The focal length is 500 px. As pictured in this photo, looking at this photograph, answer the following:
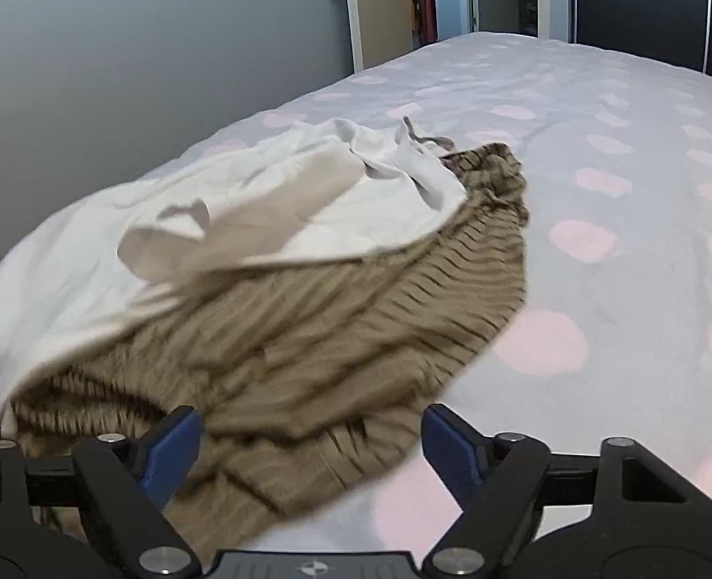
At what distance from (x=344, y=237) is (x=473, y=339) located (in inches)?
5.03

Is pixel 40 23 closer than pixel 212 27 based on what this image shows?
Yes

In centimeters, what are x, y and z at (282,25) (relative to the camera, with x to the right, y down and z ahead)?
(-26.2, -100.8, 172.4)

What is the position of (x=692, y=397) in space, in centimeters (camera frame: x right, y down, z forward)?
(23.1, 7.1, 28.1)

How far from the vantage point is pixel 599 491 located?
0.252 ft

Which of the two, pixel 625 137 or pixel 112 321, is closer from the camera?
pixel 112 321

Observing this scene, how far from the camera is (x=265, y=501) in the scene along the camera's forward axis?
0.248 meters

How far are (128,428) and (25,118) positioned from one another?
1.248 meters

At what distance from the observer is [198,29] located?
4.729 feet

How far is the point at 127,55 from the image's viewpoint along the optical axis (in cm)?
127.7

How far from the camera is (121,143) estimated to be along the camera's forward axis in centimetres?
137.1

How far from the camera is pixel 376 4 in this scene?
2.004 m

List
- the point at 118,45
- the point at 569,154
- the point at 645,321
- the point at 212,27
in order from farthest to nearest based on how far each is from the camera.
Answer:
the point at 212,27
the point at 118,45
the point at 569,154
the point at 645,321

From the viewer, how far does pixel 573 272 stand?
15.54 inches

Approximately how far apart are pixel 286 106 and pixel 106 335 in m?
0.662

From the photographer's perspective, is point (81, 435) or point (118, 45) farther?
point (118, 45)

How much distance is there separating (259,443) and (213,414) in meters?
0.031

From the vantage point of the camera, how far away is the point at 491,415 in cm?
29.0

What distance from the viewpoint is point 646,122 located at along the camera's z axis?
747mm

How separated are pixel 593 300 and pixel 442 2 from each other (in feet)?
11.739

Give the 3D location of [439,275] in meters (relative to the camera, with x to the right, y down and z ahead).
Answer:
(0.060, -0.010, 0.361)

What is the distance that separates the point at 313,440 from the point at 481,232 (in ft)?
0.762

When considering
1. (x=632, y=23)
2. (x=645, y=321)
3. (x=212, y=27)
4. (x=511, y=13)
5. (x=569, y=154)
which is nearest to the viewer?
(x=645, y=321)
